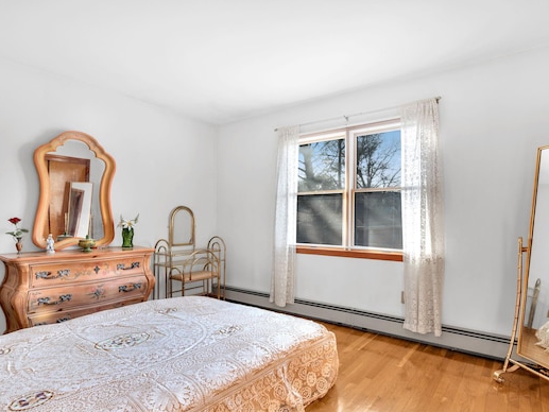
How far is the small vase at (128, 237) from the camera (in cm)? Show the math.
Opposite edges: (127, 226), (127, 248)
Real span ≈ 24.8 cm
Span in the image = 248 - 226 = 22 px
Focal length ≈ 310 px
Distance from the camera = focal length × real span / span in the image = 310 × 24.8 / 22 = 349.5 cm
